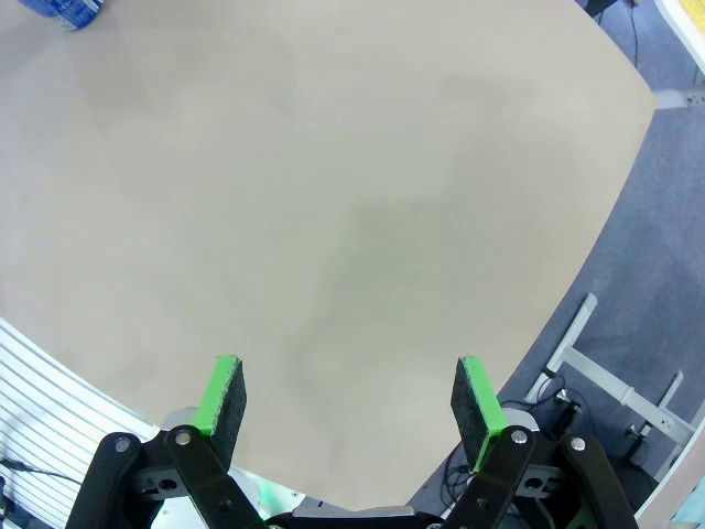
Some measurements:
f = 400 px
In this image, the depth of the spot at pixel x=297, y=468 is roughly 0.364 meters.
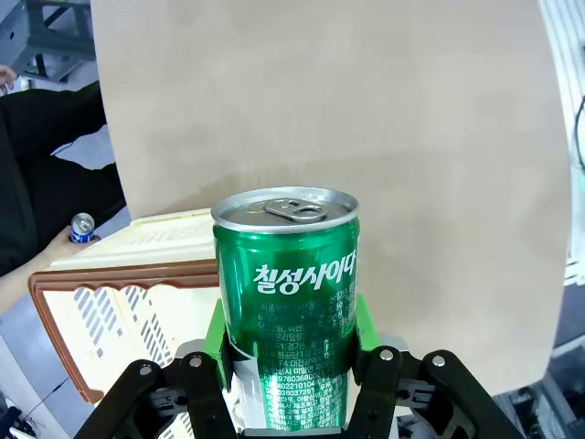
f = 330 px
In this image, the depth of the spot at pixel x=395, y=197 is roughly 0.369 meters.
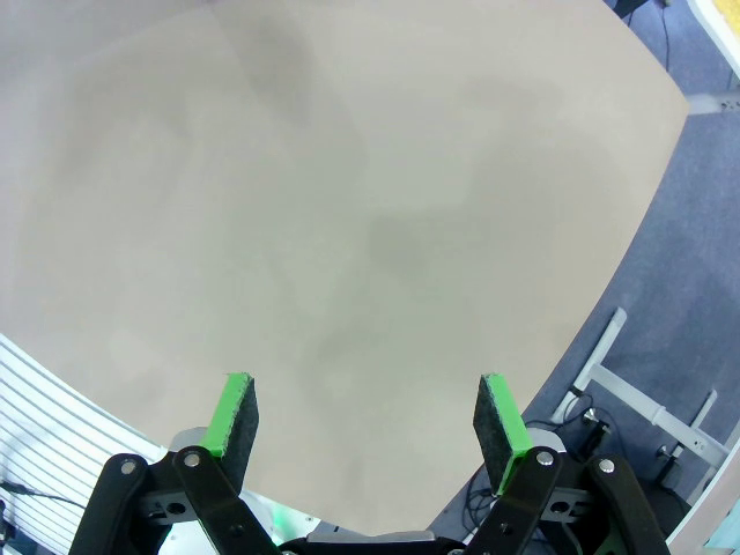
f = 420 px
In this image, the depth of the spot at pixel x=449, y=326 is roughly 0.346 meters.
